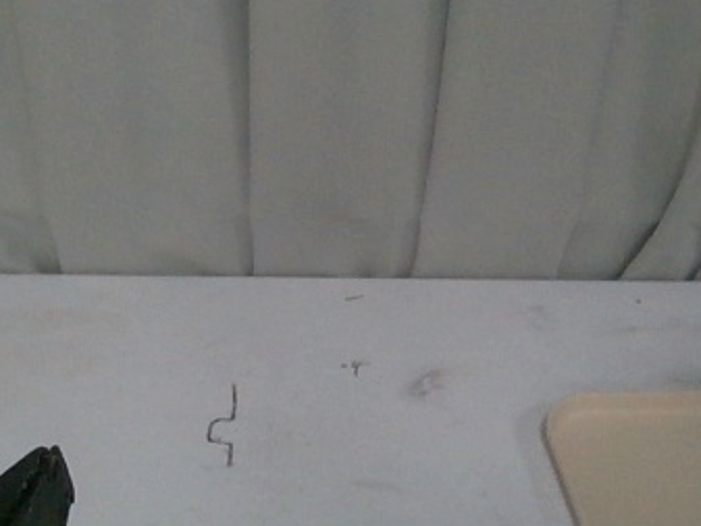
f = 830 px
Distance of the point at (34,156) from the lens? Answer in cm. About 54.9 centimetres.
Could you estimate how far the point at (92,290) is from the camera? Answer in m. About 0.603 metres.
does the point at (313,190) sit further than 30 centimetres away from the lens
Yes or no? Yes.
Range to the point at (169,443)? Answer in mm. About 467 millimetres.
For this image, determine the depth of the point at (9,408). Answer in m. About 0.486 metres.
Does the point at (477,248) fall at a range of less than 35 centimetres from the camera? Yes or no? No.
